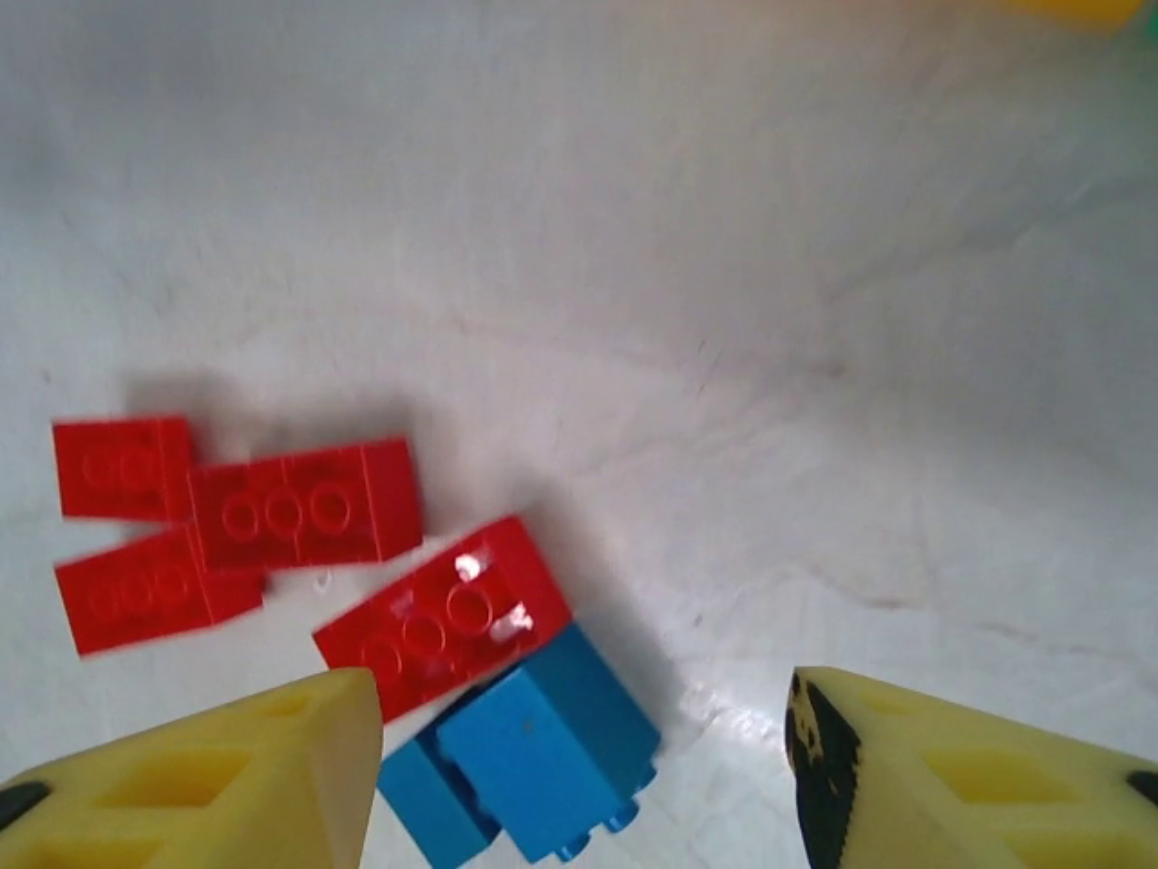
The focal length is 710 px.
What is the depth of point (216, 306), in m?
0.224
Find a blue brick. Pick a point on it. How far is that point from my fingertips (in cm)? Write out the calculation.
Where the fingertips would meet: at (581, 705), depth: about 9.3 cm
Blue brick: at (552, 746), depth: about 16.0 cm
Ahead = object depth - fingertip depth = 16.0 - 9.3 = 6.7 cm
Right of the fingertips: about -0.6 cm
Down from the fingertips: about 3.5 cm
Distance = sqrt(ahead^2 + right^2 + down^2) = sqrt(6.7^2 + (-0.6)^2 + 3.5^2) = 7.6 cm
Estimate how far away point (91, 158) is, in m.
0.238
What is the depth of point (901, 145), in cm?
15.1
